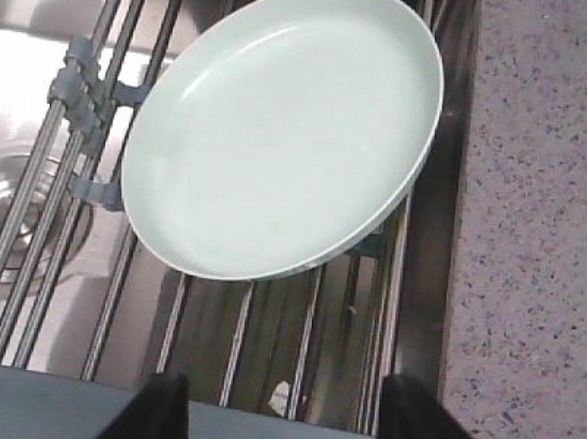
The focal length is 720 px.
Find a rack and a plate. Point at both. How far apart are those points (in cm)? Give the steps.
Rack: at (41, 423), depth ≈ 26.7 cm
Plate: at (289, 122), depth ≈ 40.1 cm
Offset in the image plane ≈ 16.1 cm
Depth offset = 40.1 − 26.7 = 13.4 cm
Total distance = √(offset in the image plane² + depth offset²) = √(16.1² + 13.4²) = 20.9 cm
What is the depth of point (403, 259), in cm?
32.3
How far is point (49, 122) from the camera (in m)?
0.37
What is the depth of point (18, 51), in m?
0.59
